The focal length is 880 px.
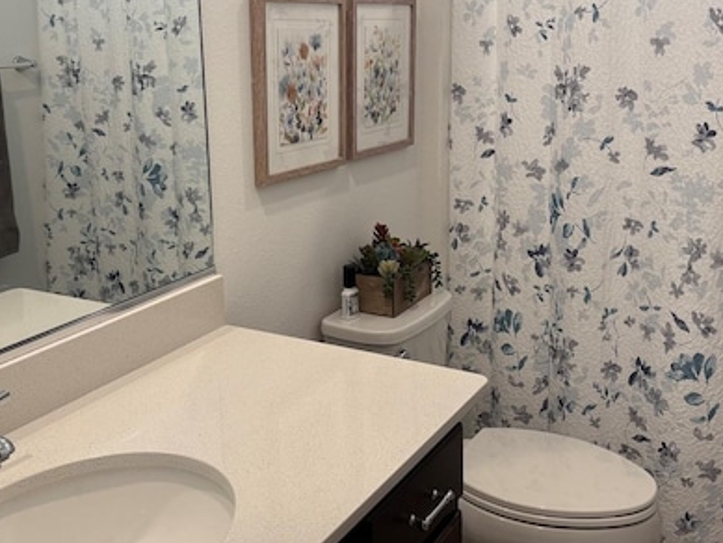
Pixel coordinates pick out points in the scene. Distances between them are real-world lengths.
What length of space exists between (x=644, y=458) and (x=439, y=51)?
1207 millimetres

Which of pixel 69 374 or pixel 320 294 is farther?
pixel 320 294

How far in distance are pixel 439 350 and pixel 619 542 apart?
0.68 m

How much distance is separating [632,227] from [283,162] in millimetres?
919

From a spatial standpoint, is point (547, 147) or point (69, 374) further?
point (547, 147)

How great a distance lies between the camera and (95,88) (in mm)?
1422

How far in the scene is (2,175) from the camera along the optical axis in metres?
1.29

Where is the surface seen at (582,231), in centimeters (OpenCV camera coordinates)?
(57, -10, 228)

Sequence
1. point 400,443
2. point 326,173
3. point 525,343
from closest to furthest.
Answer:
point 400,443, point 326,173, point 525,343

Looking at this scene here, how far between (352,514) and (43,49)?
82cm

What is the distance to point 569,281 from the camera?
91.7 inches

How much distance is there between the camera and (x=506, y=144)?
233cm

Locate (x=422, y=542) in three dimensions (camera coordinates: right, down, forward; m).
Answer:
(0.09, 0.41, 1.37)

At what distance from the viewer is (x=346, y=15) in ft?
6.58

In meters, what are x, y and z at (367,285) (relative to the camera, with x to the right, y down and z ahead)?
(0.01, 0.03, 2.10)

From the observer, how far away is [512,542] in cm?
190

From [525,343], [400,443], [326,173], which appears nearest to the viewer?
[400,443]

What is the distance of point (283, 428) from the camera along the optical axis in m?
1.31

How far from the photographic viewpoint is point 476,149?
2372 millimetres

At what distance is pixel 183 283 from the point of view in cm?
165

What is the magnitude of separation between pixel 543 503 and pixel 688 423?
0.58 metres

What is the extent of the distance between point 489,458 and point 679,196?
0.77 m
